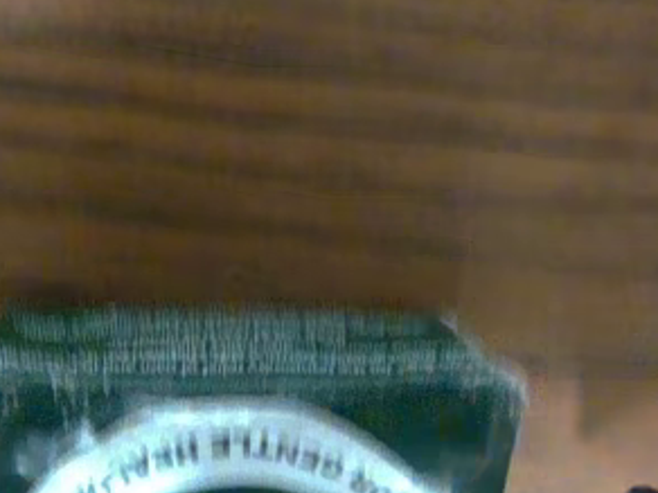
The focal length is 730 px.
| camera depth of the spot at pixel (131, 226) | 94 mm |
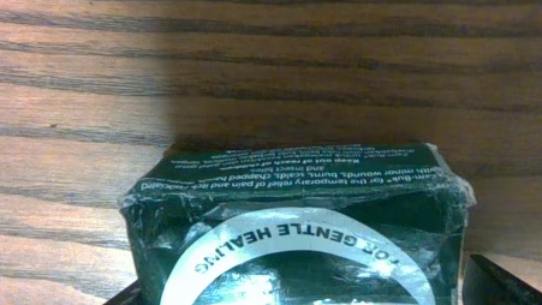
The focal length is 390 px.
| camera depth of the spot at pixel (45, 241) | 108 mm |
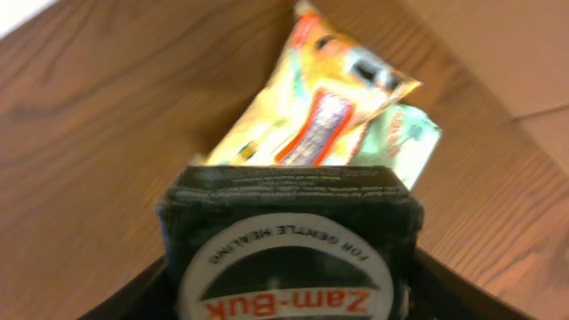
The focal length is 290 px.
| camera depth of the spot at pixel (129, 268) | 267 mm |
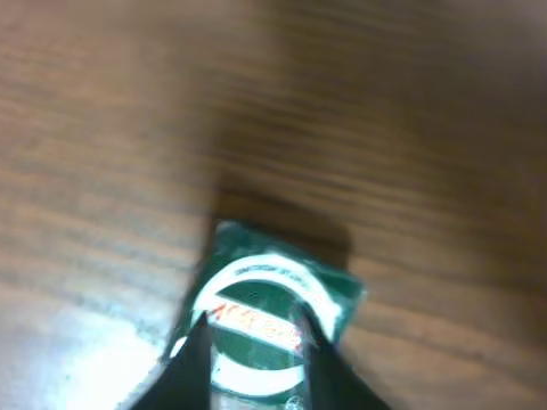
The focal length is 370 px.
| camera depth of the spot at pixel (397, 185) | 177 mm |
